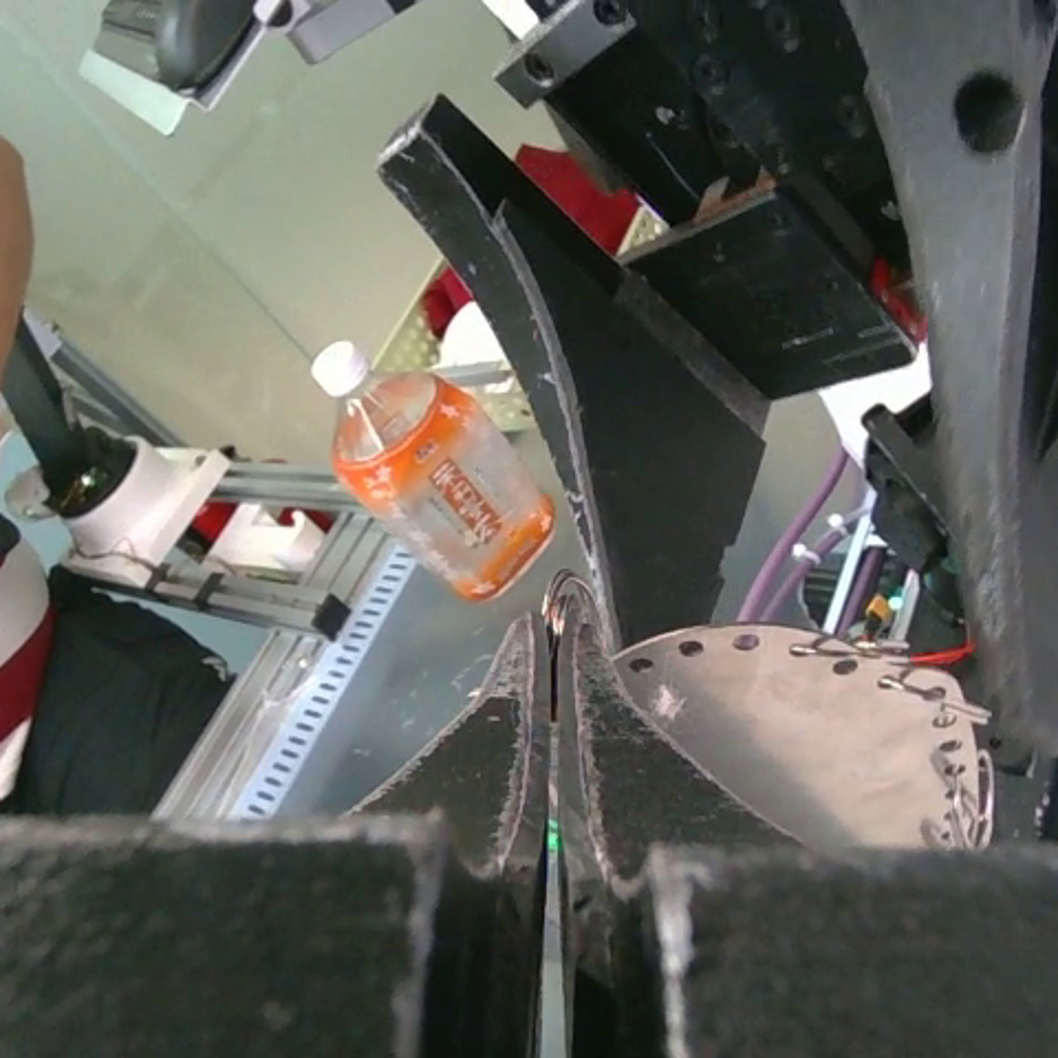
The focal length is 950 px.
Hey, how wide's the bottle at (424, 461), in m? 0.094
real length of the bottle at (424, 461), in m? 0.198
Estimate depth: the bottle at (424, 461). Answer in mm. 583
